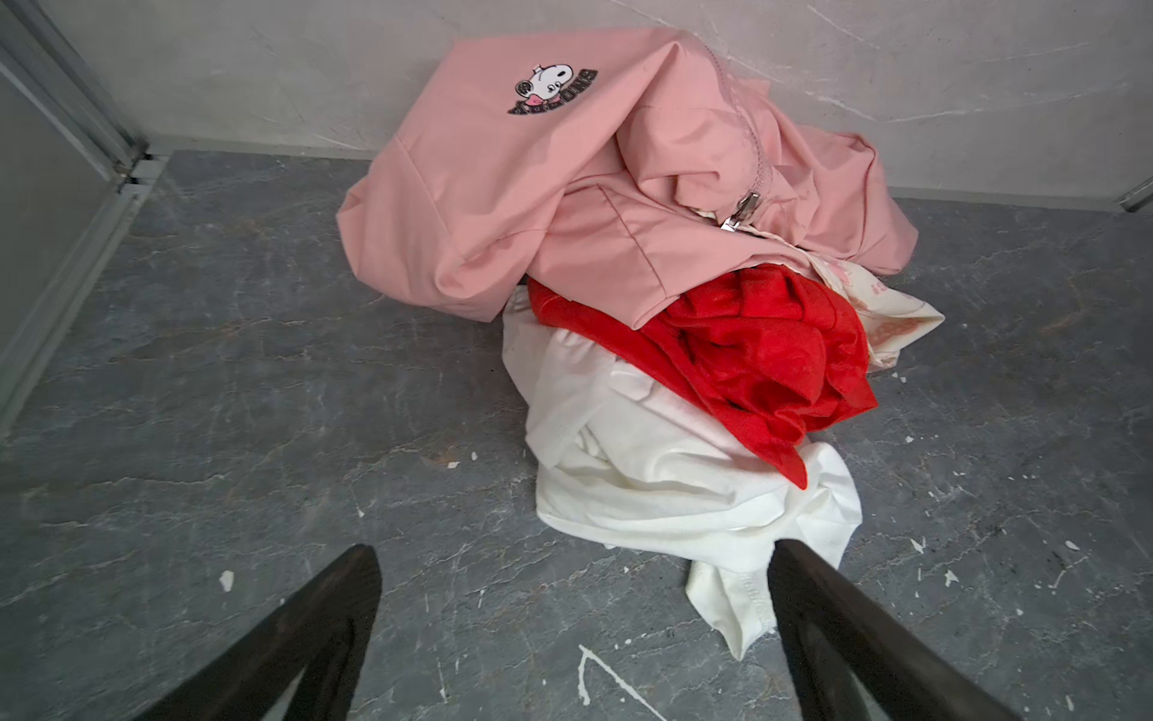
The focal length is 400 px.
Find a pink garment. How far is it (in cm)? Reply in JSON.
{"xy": [694, 131], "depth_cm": 21.8}
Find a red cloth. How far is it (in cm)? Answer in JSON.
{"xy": [754, 346], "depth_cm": 21.0}
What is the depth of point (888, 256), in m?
0.34
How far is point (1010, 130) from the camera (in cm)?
44.3
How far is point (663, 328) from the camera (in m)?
0.24
